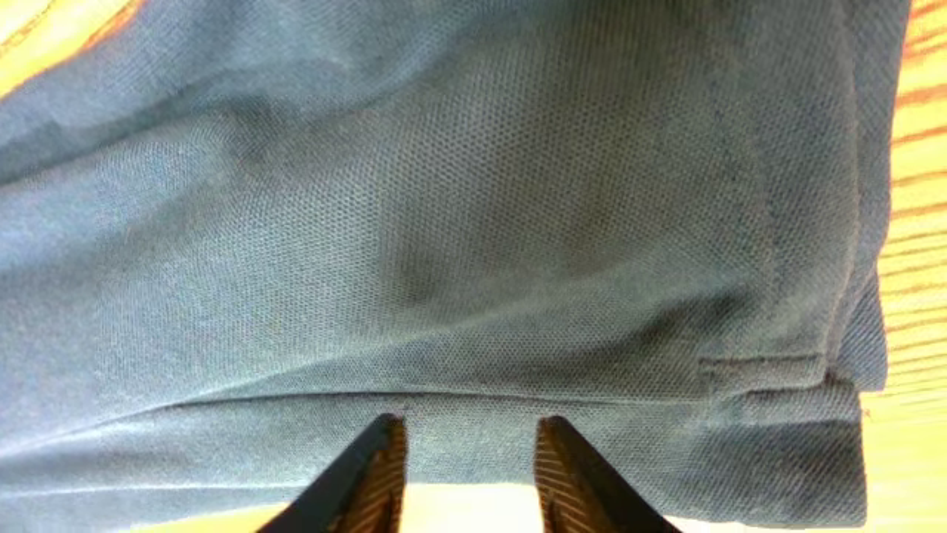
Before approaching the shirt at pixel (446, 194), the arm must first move 0.01 meters to the left and 0.04 meters up.
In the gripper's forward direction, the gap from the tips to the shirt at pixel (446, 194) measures 0.04 meters.
